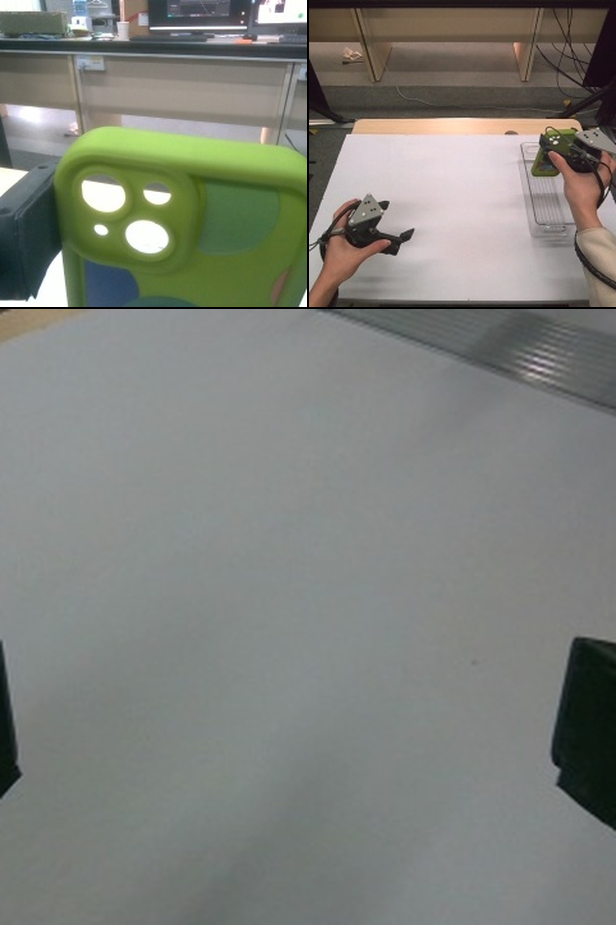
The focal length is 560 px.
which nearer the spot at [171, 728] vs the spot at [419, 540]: the spot at [171, 728]
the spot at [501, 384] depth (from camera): 357 millimetres
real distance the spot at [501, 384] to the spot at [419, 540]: 162 millimetres
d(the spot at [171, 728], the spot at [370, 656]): 78 millimetres
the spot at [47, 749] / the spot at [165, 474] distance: 152 millimetres
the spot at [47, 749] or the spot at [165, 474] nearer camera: the spot at [47, 749]
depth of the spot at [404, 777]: 184 millimetres
